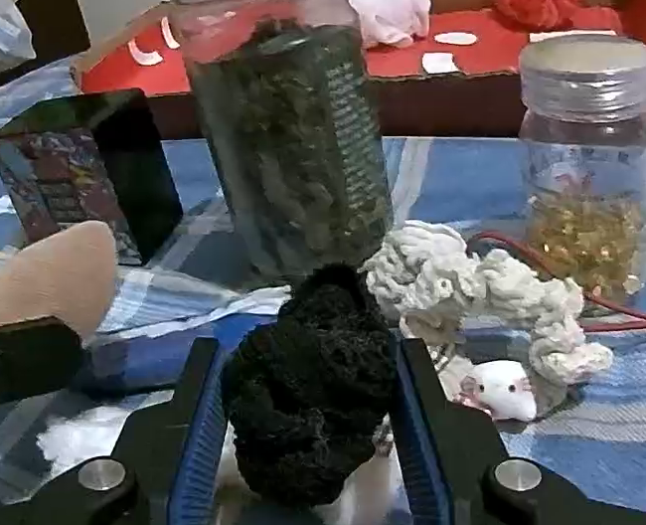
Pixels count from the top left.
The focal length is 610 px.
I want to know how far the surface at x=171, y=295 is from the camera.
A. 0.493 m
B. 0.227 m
B. 0.227 m
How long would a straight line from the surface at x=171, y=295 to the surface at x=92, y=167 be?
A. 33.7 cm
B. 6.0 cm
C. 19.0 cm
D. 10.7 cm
B. 6.0 cm
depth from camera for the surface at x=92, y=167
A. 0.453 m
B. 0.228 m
B. 0.228 m
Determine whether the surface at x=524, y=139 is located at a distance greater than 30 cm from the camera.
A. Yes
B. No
B. No
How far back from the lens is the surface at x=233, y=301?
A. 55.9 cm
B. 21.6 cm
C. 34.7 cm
B. 21.6 cm
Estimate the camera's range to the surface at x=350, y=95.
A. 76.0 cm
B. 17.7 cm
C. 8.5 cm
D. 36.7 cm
B. 17.7 cm
